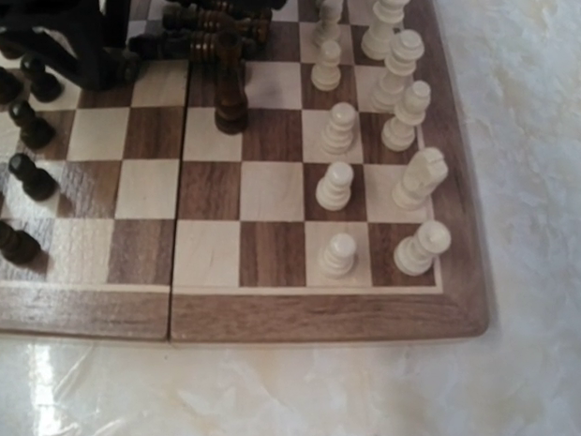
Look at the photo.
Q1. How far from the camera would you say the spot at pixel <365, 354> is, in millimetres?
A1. ~224 mm.

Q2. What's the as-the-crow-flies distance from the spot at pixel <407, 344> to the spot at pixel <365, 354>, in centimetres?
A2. ~2.1 cm.

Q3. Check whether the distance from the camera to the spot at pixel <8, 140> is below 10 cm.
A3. No.

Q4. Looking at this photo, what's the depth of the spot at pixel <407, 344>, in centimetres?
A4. ~22.6 cm.

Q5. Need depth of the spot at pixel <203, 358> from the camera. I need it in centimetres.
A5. ~21.8 cm.

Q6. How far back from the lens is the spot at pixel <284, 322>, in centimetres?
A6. ~20.2 cm.

